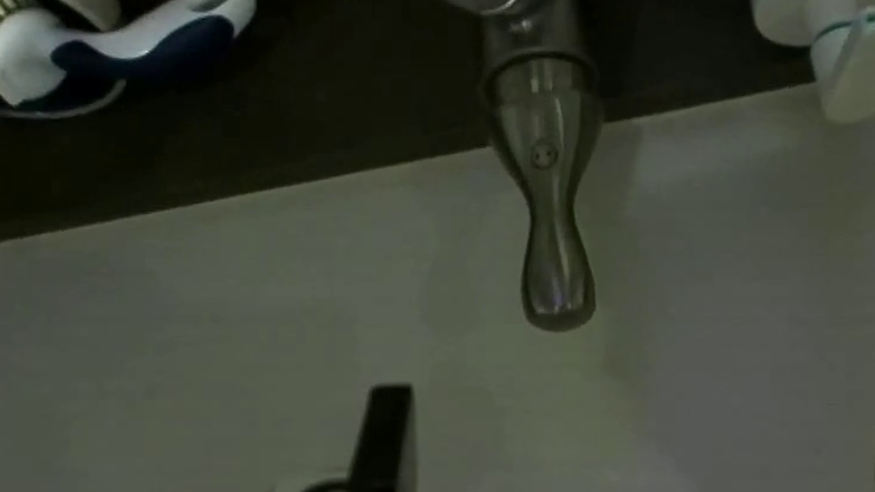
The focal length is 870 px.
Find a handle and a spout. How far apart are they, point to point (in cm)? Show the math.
Handle: pixel (179, 39), depth ≈ 44.8 cm
Spout: pixel (546, 107), depth ≈ 33.6 cm
Offset in the image plane ≈ 19.4 cm
Depth offset = 44.8 - 33.6 = 11.2 cm
Distance = sqrt(offset in the image plane^2 + depth offset^2) = sqrt(19.4^2 + 11.2^2) = 22.4 cm
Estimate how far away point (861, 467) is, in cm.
40.2
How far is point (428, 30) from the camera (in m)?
0.483
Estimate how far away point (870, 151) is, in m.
0.431
